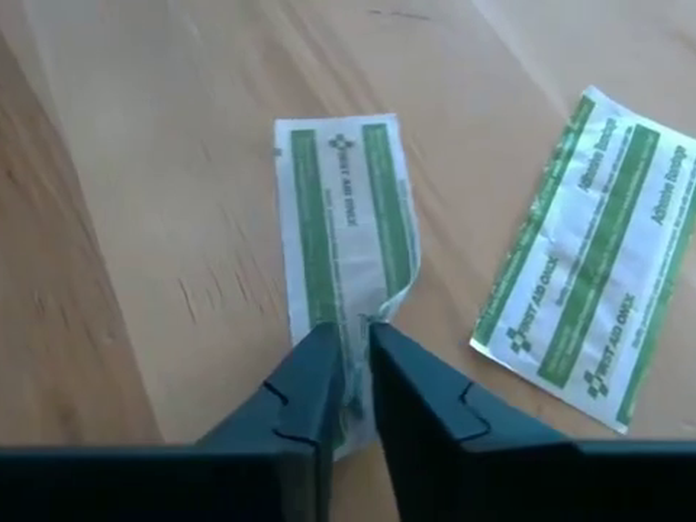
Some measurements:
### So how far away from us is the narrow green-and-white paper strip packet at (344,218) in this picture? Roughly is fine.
Maybe 10 cm.

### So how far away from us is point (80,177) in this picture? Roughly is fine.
Maybe 9 cm.

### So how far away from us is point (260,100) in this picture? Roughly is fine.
Maybe 11 cm.

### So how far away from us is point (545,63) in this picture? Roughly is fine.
Maybe 12 cm.

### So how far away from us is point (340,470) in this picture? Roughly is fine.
Maybe 8 cm.

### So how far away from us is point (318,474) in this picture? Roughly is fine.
Maybe 6 cm.

